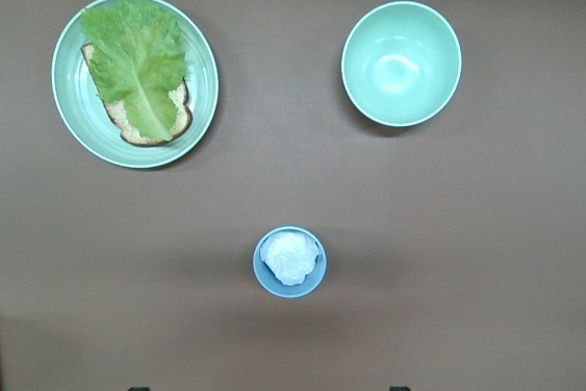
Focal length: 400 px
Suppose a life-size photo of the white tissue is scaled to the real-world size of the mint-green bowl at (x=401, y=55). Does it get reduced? No
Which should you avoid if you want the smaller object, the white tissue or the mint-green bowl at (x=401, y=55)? The mint-green bowl
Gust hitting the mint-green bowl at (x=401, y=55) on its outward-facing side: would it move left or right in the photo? Left
